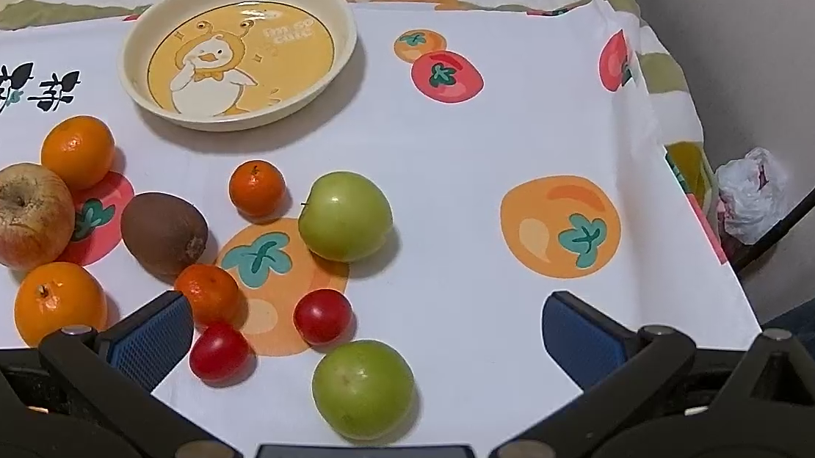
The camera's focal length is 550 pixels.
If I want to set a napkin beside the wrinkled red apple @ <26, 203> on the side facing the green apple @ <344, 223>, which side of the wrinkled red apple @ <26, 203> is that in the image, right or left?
right
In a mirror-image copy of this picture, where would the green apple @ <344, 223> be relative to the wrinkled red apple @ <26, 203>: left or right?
left
